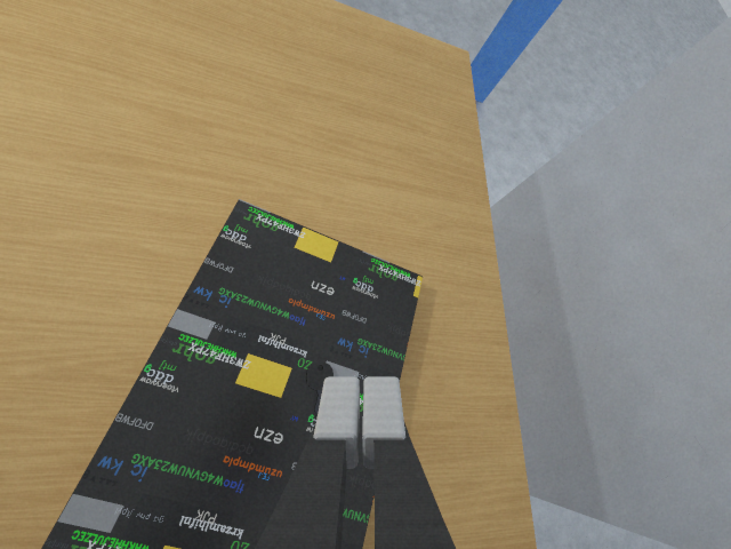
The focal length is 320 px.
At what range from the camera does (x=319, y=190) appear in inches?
11.89

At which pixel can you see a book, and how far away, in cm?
[241, 391], 21.2 cm

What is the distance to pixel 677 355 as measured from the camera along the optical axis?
427mm

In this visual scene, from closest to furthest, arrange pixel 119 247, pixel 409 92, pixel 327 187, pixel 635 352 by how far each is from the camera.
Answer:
1. pixel 119 247
2. pixel 327 187
3. pixel 409 92
4. pixel 635 352

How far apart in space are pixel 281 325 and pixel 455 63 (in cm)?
42.4

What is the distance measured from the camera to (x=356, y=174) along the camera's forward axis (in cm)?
32.2

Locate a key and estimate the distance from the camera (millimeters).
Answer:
[318, 380], 225 millimeters

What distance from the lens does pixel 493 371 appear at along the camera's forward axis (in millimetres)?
295

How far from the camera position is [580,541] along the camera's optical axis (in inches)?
40.41

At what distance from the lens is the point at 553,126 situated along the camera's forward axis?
1777 mm

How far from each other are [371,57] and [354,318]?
32.5 centimetres

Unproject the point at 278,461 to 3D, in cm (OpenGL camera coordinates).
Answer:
(-5.5, -11.9, -20.5)

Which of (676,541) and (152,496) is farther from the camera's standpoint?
(676,541)

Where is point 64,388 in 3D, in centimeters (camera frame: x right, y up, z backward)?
(-18.4, -6.9, -19.7)

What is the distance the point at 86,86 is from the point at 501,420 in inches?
17.66

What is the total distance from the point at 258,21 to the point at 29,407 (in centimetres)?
39.7

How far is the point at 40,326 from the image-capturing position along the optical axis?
203 millimetres

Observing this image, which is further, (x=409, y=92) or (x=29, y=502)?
(x=409, y=92)

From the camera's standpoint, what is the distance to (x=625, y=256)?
19.95 inches
